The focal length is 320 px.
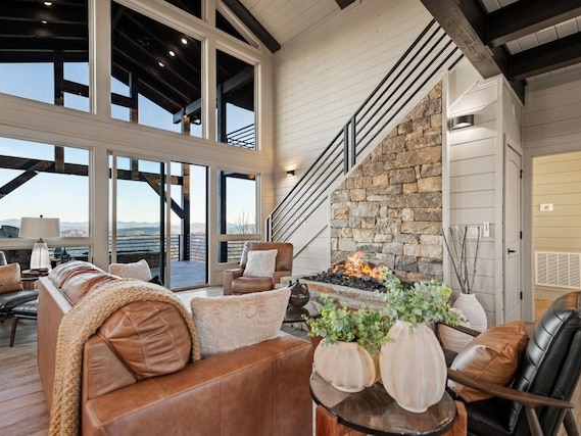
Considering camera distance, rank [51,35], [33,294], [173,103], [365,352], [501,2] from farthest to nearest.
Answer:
[173,103] → [51,35] → [33,294] → [501,2] → [365,352]

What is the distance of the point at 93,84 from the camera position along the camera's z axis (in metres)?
4.82

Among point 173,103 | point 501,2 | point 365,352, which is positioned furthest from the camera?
point 173,103

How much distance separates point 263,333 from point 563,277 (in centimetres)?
533

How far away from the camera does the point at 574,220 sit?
4927 mm

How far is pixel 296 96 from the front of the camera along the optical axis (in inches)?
268

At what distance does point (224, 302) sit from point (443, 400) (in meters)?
0.97

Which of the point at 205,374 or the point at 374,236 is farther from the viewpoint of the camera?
the point at 374,236

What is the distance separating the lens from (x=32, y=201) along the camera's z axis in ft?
14.1

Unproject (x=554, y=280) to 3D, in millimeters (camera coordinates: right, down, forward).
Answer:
(3962, 937, 5007)

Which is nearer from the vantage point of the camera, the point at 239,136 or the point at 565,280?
the point at 565,280

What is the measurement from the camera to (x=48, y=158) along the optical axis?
4438 millimetres

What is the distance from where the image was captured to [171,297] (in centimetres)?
137

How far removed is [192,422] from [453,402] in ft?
3.25

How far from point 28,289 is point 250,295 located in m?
3.50

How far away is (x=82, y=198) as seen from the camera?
4.70m

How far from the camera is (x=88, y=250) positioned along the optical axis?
473cm

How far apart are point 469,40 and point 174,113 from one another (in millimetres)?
4921

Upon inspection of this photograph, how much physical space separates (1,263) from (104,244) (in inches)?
52.4

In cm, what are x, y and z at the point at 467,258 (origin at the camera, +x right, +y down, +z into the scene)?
(187, 43, 349)

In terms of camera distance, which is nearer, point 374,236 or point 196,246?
point 374,236

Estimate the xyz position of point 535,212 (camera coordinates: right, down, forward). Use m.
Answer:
(3.90, -0.08, 5.30)

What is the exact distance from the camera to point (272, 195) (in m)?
7.23
